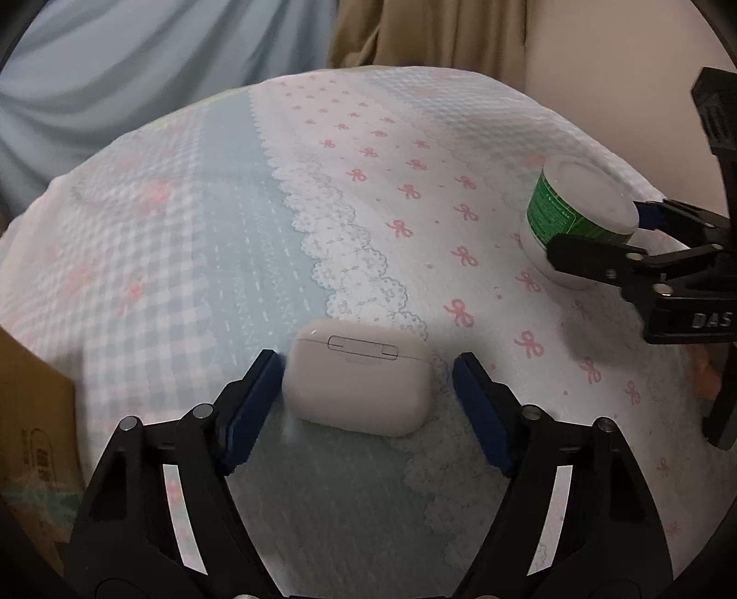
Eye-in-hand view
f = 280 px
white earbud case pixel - (357, 378)
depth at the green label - 107 mm
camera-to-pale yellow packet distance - not visible
